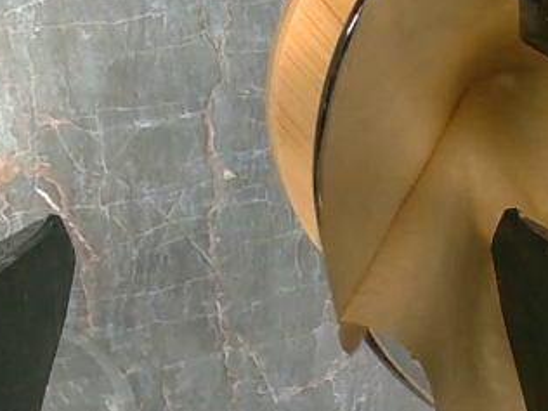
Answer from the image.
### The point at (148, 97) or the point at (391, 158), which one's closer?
point at (391, 158)

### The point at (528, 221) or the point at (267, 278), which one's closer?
point at (528, 221)

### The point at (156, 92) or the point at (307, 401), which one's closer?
point at (156, 92)

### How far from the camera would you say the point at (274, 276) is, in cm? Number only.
29.1

